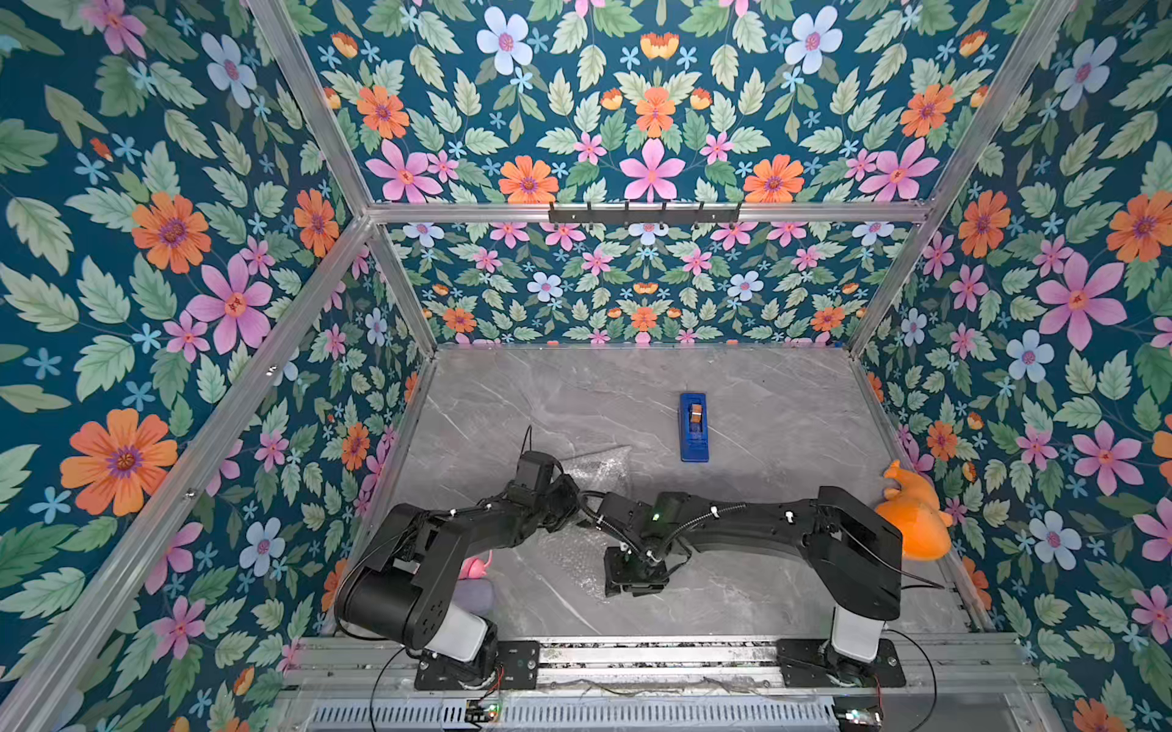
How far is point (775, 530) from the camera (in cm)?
50.9
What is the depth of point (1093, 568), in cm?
65.6
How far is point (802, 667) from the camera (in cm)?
72.9
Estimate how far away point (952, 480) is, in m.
0.933
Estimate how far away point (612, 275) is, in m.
1.100
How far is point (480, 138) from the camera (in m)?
0.844
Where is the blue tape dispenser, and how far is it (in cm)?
(693, 406), 101.1 cm
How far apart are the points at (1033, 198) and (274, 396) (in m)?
1.291
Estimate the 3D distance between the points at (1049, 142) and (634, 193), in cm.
68.9
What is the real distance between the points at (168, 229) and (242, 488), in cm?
36.9
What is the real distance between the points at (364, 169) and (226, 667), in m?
0.876
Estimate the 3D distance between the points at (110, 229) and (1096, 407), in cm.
129.0
